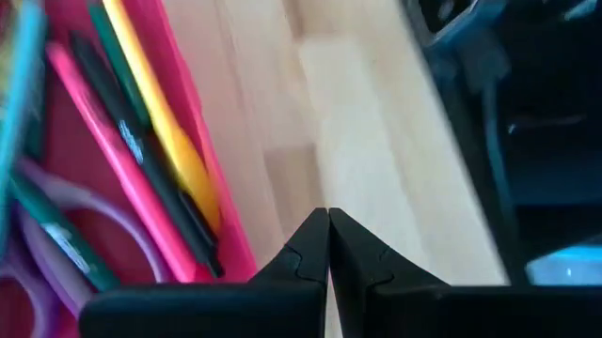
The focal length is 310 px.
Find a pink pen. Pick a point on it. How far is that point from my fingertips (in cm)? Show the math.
Where the fingertips would meet: at (331, 225), depth ≈ 11.0 cm
Pink pen: at (136, 186), depth ≈ 15.2 cm
Forward = object depth − fingertip depth = 15.2 − 11.0 = 4.2 cm
Right of the fingertips ≈ -9.4 cm
Down from the fingertips ≈ -1.2 cm
Distance = √(forward² + right² + down²) = √(4.2² + (-9.4)² + (-1.2)²) = 10.4 cm
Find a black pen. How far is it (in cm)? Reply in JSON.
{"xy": [189, 220], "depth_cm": 15.5}
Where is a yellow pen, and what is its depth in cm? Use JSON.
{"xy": [184, 159], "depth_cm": 16.1}
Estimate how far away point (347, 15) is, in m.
0.239
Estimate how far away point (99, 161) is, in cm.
16.0
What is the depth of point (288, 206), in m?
0.183
